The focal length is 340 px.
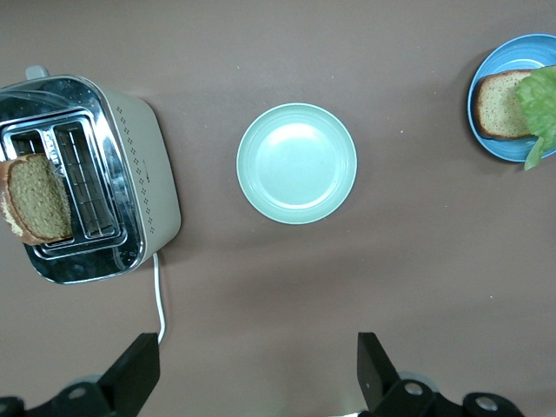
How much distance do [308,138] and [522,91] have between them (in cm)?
34.7

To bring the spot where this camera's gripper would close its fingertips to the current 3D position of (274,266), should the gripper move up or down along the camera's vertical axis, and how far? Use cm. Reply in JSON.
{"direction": "down", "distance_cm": 3.6}

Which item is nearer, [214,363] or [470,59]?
[470,59]

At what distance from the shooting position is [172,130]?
0.569 m

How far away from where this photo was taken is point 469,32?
1.786 ft

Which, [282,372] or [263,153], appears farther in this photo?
[282,372]

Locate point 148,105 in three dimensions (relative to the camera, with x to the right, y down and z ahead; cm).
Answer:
(-22.1, -17.9, 56.2)

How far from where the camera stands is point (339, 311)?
62.7cm

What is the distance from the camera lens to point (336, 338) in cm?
63.6

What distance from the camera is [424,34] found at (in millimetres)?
544

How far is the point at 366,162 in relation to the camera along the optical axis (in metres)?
0.580

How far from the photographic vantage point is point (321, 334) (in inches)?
24.99

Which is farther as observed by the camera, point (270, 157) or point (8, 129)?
point (270, 157)

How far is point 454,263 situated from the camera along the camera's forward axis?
612 millimetres

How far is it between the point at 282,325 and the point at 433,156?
40.6 centimetres

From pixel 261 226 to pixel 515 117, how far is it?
459mm

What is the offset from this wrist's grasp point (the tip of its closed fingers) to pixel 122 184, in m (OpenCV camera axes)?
(-0.181, -0.096, 0.241)

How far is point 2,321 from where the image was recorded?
24.74 inches

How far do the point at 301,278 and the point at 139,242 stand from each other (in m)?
0.302

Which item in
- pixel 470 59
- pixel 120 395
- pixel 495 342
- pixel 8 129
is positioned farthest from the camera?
pixel 495 342

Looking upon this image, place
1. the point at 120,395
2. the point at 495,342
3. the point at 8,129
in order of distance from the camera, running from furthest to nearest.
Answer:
the point at 495,342
the point at 8,129
the point at 120,395

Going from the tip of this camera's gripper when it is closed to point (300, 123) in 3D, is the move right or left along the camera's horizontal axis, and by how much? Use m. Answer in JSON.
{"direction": "right", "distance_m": 0.042}

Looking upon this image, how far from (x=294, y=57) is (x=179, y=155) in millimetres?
253

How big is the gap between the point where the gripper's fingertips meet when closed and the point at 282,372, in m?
0.544

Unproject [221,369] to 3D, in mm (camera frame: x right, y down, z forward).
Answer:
(-114, 304, 647)

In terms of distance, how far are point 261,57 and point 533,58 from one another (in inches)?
17.51

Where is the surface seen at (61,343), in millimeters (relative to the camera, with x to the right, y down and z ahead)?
(-419, 251, 637)
